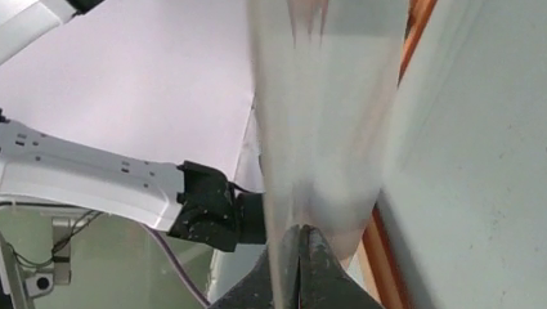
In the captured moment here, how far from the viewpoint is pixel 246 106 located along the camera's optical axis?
37.88 inches

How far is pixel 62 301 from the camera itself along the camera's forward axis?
1.16 meters

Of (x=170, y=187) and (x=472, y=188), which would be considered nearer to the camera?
(x=472, y=188)

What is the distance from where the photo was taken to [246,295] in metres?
0.09

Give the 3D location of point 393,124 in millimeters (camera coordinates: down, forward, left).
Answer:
(-25, 460, -101)

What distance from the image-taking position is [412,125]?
16.92 inches

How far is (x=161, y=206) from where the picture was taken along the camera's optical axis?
1.992 ft

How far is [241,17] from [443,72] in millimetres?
516

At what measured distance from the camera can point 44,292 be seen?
1.13 meters

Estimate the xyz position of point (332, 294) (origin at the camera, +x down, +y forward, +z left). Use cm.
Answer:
(2.4, 9.3, -1.0)

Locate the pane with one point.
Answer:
(324,13)

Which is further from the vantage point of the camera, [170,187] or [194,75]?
[194,75]

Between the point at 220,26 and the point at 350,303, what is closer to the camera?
the point at 350,303

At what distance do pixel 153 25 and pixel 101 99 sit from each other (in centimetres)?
15.9

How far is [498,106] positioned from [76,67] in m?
0.70

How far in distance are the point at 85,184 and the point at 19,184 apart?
2.41 inches

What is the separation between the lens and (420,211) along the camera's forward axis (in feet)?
1.33

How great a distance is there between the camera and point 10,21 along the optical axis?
44.8cm
